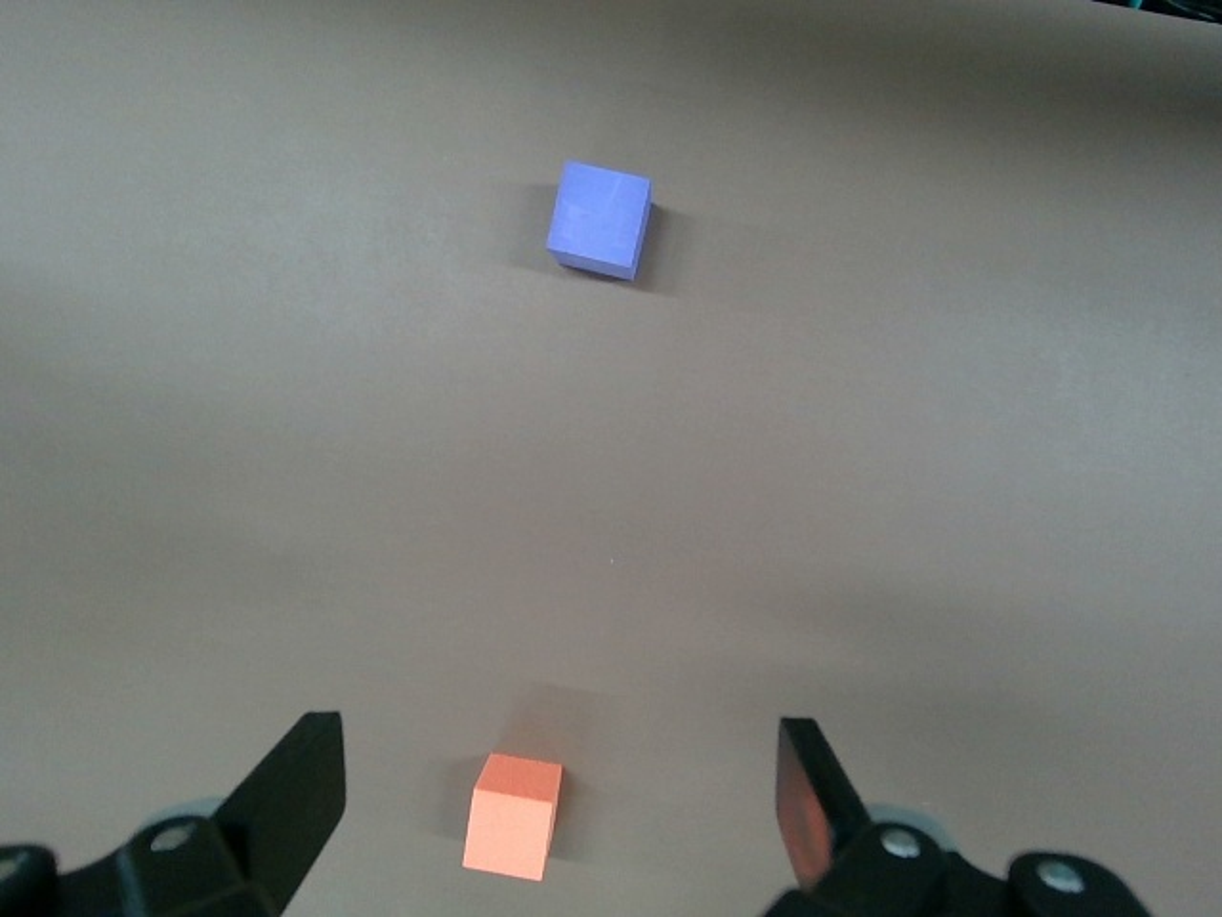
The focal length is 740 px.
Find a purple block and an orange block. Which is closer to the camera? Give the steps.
Purple block: at (602, 216), depth ≈ 49.5 cm
Orange block: at (514, 816), depth ≈ 54.5 cm
Comparison: 49.5 < 54.5
Closer to the camera: purple block
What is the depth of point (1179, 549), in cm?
56.0
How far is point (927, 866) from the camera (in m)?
0.099
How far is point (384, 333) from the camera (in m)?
0.571
